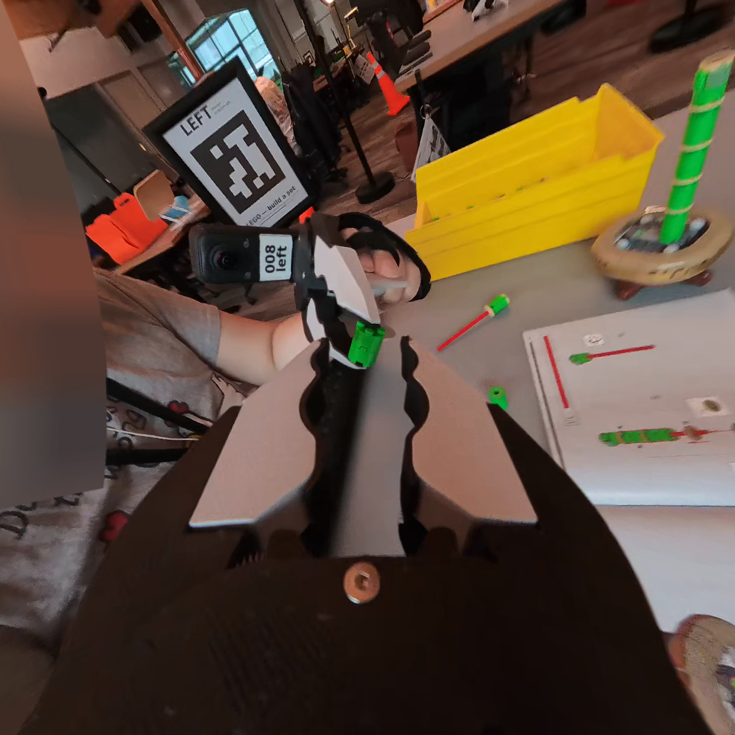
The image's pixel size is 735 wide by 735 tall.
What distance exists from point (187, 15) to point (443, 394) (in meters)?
8.02

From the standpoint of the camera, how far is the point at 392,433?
0.36m

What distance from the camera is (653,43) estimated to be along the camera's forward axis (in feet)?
6.74

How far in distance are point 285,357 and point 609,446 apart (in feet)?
1.28

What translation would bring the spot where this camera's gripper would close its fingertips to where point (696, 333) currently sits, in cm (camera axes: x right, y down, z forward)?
(30.1, -1.8, 12.7)

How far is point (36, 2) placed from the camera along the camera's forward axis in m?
3.83

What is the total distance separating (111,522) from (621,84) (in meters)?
3.29

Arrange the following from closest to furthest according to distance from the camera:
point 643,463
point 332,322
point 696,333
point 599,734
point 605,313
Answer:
point 599,734
point 332,322
point 643,463
point 696,333
point 605,313

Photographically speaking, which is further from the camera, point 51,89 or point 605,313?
point 51,89

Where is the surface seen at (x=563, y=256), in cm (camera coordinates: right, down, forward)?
(26.0, -14.7, 41.0)

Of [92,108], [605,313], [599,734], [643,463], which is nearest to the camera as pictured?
[599,734]

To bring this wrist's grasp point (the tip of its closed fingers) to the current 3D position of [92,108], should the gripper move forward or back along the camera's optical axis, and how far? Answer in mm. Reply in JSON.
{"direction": "forward", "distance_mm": 4177}

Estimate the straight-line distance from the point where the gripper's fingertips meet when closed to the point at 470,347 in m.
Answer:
0.27

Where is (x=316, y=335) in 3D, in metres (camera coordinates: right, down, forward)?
(-0.036, -0.023, 0.219)

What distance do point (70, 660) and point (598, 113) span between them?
27.18 inches

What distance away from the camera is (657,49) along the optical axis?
206.4 cm

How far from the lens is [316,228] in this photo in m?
0.22

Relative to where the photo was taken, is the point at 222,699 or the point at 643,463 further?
the point at 643,463

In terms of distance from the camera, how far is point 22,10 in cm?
375.2

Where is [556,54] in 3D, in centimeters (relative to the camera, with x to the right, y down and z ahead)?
(177.4, -294.9, 290.2)

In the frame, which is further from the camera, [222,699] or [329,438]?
[329,438]

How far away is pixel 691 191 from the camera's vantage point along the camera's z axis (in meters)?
0.25

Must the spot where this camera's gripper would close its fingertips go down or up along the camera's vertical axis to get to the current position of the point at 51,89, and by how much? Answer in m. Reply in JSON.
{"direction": "up", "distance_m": 3.597}

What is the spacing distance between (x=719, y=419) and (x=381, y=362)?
32.6cm

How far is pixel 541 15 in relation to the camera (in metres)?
1.10

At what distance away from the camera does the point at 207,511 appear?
0.213 ft

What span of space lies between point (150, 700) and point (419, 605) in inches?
1.45
